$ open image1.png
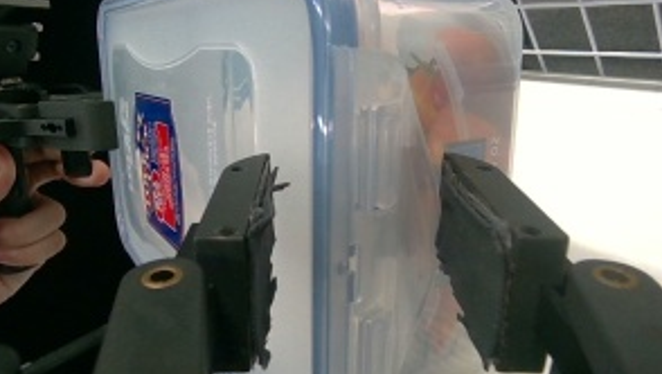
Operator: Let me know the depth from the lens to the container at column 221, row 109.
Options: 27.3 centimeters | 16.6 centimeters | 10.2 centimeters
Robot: 16.6 centimeters
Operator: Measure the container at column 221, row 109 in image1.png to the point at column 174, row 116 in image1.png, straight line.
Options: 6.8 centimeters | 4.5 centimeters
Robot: 4.5 centimeters
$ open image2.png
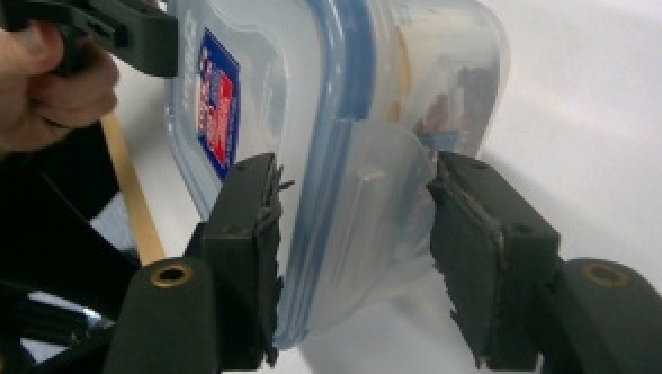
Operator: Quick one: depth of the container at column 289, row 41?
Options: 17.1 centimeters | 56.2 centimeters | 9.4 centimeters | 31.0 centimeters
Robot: 9.4 centimeters
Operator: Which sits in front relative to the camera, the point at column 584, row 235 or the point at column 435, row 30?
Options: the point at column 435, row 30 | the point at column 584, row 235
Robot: the point at column 435, row 30
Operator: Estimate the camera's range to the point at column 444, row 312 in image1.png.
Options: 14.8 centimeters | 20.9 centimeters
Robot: 14.8 centimeters
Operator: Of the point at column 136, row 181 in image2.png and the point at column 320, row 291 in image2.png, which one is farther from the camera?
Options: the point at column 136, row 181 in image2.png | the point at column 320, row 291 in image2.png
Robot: the point at column 136, row 181 in image2.png
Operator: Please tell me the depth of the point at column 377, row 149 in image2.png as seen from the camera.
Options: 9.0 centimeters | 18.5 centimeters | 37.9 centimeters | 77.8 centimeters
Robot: 9.0 centimeters
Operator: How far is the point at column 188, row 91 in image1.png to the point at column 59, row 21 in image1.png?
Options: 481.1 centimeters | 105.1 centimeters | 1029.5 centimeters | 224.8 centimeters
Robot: 105.1 centimeters
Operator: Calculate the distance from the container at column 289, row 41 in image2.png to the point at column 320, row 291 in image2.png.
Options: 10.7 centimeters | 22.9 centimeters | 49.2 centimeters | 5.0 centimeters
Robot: 5.0 centimeters
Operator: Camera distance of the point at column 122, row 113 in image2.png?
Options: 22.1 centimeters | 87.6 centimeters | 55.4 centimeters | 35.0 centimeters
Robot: 35.0 centimeters
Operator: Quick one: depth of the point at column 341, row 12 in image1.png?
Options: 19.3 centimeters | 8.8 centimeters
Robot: 8.8 centimeters
